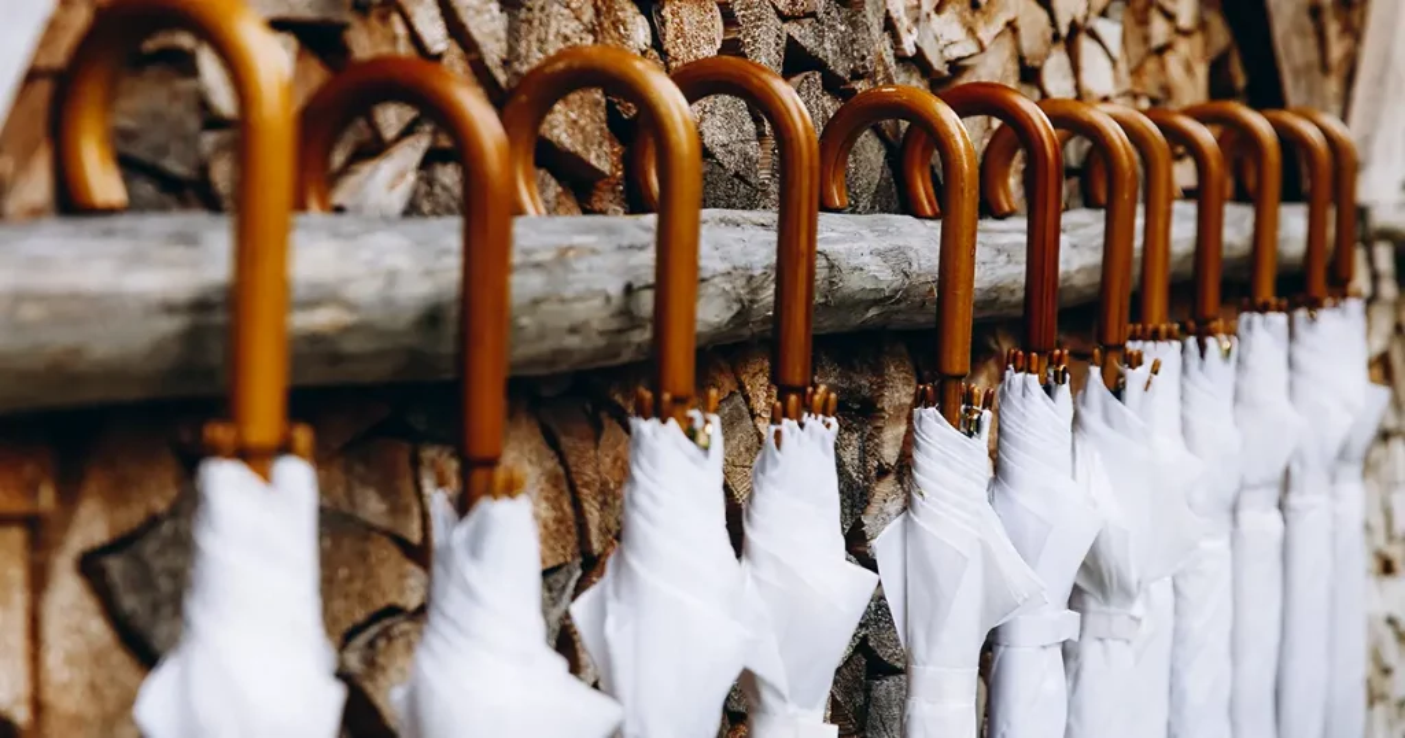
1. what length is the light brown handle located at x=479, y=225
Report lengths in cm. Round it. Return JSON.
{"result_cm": 21}
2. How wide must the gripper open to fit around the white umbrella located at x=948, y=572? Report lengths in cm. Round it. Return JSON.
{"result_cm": 10}
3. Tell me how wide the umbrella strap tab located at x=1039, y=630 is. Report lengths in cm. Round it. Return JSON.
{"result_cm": 2}
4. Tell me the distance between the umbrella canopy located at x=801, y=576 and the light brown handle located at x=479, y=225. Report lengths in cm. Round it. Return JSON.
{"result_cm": 28}
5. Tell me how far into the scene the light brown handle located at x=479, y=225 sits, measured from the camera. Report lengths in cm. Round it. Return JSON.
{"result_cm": 94}
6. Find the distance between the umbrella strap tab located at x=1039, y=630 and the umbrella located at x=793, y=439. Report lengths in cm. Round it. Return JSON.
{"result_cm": 29}
